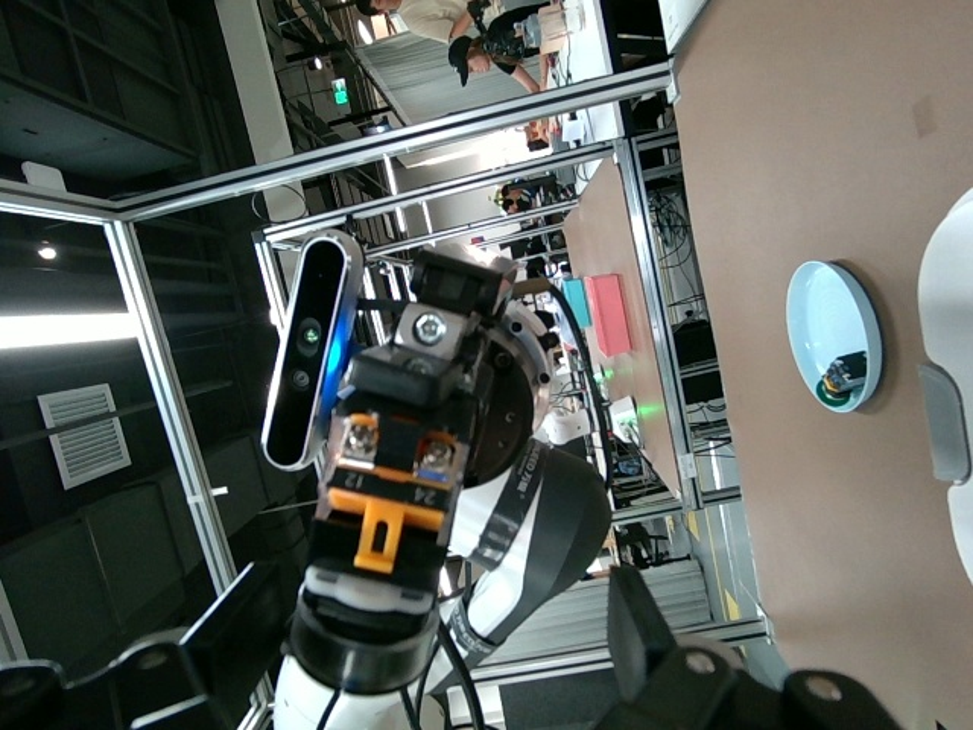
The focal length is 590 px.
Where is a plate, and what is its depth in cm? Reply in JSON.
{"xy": [832, 323], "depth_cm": 69.3}
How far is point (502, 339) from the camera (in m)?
0.332
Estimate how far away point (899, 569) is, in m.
0.671
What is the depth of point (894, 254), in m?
0.565
